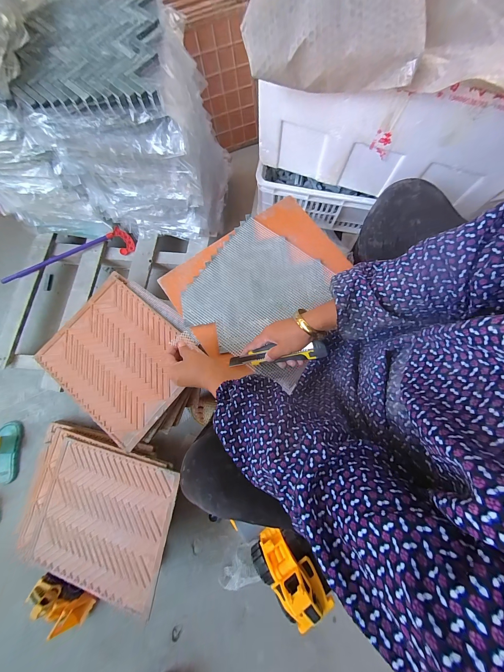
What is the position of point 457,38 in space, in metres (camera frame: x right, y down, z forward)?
(0.312, -0.452, 0.374)

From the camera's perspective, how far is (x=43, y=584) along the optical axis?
0.547m

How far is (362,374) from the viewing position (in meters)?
0.349

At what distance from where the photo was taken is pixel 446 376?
229 mm

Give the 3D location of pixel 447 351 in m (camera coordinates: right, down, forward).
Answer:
(0.188, 0.015, 0.237)

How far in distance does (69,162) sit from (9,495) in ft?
2.752

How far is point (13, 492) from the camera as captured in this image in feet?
2.154

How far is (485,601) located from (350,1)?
0.621 meters

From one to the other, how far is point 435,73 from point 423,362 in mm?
437

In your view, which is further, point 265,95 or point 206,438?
point 265,95

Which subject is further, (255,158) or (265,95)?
(255,158)

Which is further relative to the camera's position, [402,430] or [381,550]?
[402,430]

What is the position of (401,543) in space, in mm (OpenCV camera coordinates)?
(98, 136, 162)

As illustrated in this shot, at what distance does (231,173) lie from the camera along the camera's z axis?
818 mm

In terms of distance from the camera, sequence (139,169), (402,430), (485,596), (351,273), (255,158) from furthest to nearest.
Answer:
(255,158), (139,169), (351,273), (402,430), (485,596)

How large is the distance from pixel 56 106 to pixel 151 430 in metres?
0.634

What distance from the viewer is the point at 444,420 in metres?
0.190

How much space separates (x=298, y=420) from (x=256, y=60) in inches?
20.98

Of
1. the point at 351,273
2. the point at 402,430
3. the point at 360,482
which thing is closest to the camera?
the point at 360,482

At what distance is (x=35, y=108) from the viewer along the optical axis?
1.392ft

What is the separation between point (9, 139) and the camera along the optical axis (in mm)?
469

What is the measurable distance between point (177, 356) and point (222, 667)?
62.2 centimetres

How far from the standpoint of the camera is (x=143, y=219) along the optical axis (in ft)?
2.277
